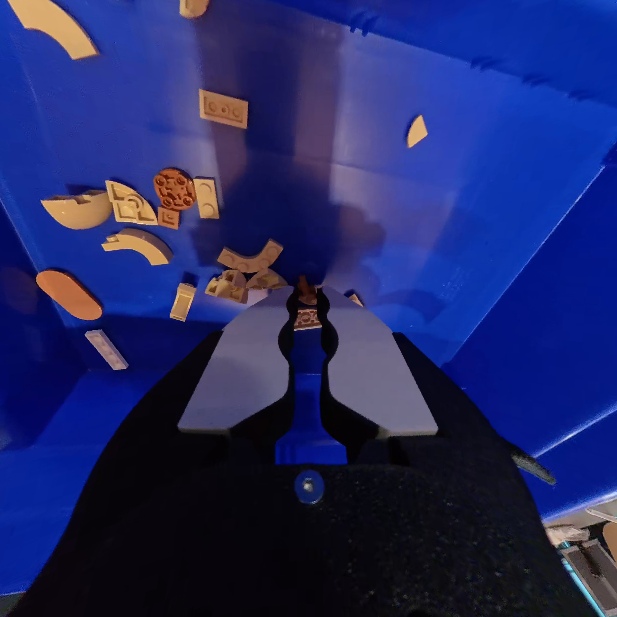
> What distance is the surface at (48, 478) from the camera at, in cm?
12.7 cm
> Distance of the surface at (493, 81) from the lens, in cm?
9.7 cm
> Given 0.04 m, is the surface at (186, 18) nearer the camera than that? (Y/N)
N
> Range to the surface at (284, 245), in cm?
13.1 cm
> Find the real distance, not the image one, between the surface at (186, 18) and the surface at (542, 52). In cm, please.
10.7 cm
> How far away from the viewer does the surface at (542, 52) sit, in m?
0.076 m
